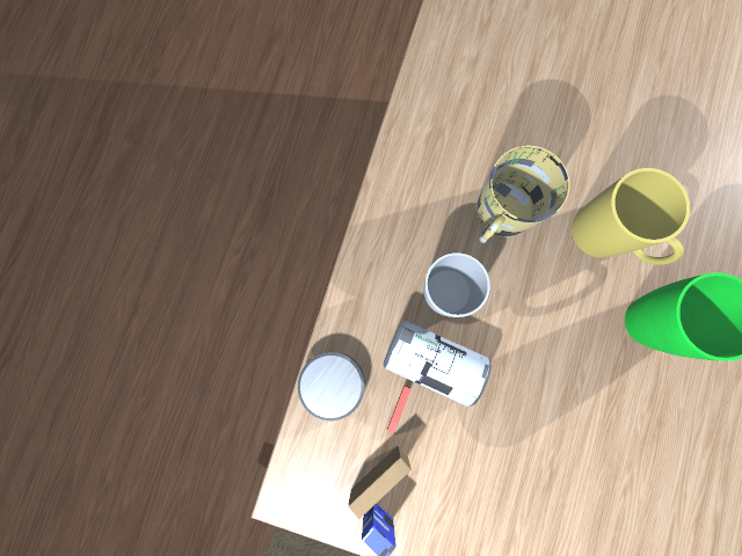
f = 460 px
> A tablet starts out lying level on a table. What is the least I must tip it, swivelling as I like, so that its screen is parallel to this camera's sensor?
Around 8°
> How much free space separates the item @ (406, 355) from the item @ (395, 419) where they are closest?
Around 1.5 cm
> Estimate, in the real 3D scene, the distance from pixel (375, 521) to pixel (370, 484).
Around 3.9 cm
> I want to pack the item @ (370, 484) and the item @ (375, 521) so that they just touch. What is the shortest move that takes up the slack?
Around 1.0 cm
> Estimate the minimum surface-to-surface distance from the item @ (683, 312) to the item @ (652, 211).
Around 2.4 cm
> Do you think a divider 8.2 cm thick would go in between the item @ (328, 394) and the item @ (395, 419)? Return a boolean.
False
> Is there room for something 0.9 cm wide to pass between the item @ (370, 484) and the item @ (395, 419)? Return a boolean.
True
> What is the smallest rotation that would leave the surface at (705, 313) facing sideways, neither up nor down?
Around 7°
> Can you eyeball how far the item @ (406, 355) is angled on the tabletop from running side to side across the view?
Around 25°
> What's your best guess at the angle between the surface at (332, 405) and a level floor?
Around 0°
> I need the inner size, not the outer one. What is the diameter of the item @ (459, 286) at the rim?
Around 7.2 cm
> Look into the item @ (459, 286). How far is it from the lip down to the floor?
Around 7.5 cm
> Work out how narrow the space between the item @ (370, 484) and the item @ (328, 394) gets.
Around 7.3 cm
